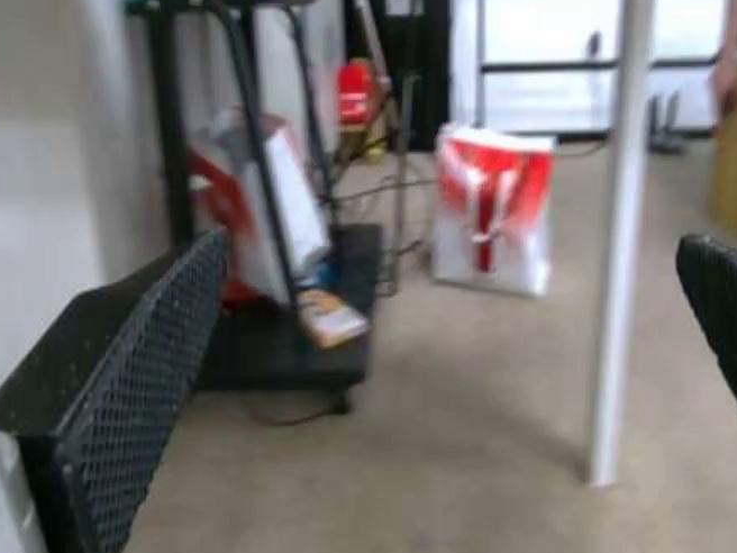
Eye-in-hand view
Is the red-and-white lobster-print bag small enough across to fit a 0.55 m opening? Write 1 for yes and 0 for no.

1

